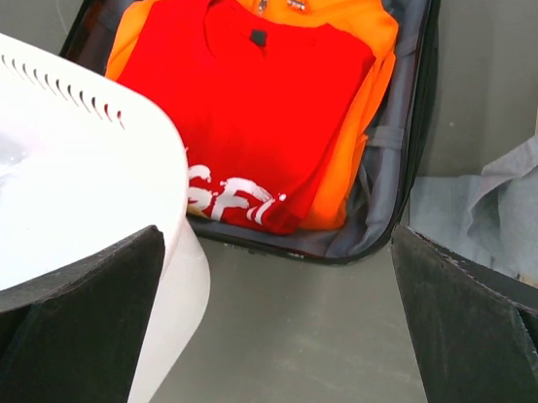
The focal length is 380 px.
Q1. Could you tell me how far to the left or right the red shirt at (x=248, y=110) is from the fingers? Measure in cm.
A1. That's 3.4 cm left.

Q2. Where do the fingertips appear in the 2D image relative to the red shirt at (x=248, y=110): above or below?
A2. The fingertips appear below the red shirt at (x=248, y=110) in the 2D image.

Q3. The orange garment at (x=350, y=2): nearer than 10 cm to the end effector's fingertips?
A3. no

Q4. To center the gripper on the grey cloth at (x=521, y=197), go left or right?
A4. Confirmed: right.

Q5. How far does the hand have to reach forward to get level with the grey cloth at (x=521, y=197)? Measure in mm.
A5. About 50 mm along the axis.

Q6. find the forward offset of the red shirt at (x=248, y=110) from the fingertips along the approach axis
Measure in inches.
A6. 8.6 in ahead.

